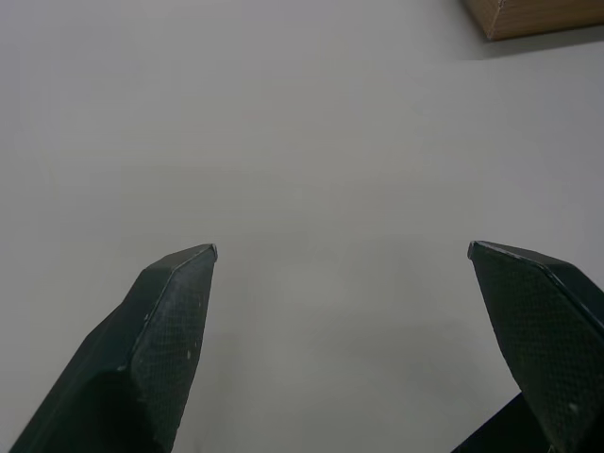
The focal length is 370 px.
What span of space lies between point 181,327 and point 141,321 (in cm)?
1.3

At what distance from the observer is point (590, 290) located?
0.066 meters

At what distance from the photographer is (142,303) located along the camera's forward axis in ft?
0.212

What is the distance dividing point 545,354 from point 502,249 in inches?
1.00

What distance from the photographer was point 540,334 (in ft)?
0.233

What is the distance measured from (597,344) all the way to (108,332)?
0.256 ft

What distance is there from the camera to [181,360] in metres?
0.072

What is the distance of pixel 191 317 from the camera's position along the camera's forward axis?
79 millimetres

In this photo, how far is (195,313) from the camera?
3.24 inches

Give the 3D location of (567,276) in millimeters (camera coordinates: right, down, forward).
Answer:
(50, 9, 69)

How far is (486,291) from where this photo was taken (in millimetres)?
93

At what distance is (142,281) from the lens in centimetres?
7.0

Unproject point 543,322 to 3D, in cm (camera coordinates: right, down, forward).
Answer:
(4.6, 1.8, 7.0)

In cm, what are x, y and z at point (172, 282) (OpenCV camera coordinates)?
(-2.5, 1.0, 7.0)

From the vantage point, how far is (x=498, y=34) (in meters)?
0.194
